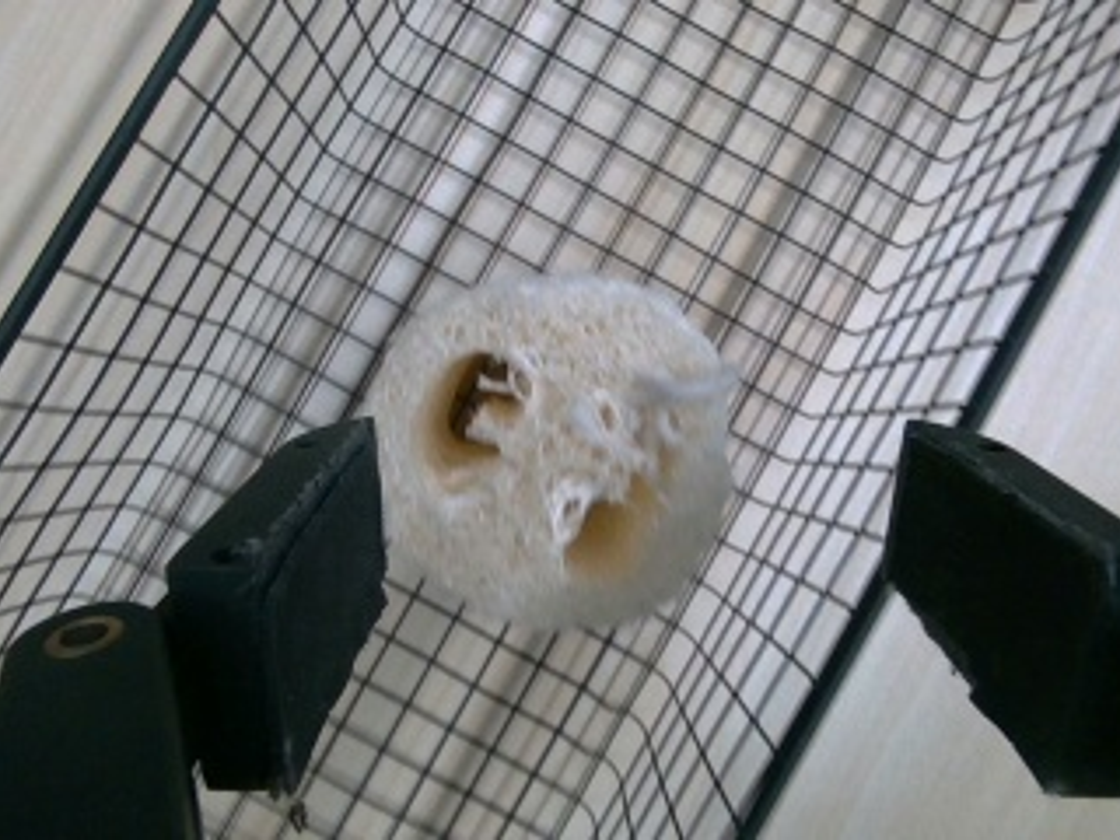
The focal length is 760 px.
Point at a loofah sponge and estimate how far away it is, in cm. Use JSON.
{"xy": [547, 397], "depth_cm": 11.9}
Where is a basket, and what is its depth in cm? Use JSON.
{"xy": [831, 166], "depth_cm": 20.5}
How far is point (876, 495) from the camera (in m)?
0.205
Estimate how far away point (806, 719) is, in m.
0.122
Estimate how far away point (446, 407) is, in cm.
12.3
